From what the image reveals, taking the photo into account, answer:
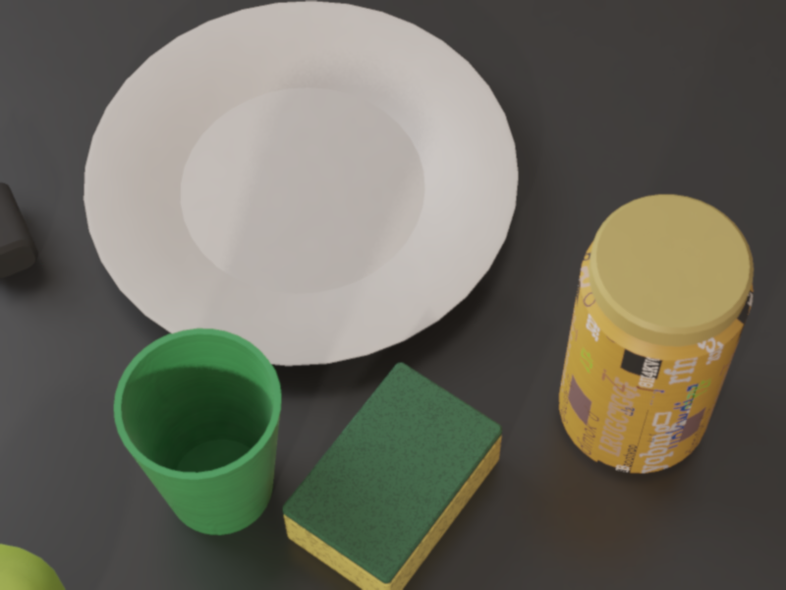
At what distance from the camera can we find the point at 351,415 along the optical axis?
0.813 metres

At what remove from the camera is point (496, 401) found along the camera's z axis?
81.5cm

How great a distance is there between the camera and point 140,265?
2.755 feet

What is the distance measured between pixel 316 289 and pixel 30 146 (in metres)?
0.185

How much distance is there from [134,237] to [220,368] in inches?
5.12

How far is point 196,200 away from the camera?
87.1 cm

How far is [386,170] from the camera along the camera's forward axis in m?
0.879

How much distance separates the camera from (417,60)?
90.2 centimetres

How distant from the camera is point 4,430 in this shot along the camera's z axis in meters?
0.811

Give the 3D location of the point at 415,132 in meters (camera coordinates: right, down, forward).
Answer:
(0.012, -0.089, 0.889)

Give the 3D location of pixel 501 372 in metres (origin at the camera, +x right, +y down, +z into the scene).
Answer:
(0.055, 0.039, 0.823)

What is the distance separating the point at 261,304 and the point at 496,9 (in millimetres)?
234

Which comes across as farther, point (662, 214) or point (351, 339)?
point (351, 339)

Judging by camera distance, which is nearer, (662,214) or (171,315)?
(662,214)

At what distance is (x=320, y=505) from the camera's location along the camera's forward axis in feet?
2.464

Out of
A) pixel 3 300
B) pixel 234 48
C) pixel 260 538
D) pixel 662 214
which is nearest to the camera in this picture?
pixel 662 214

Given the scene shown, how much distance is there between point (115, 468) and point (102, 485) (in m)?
0.010
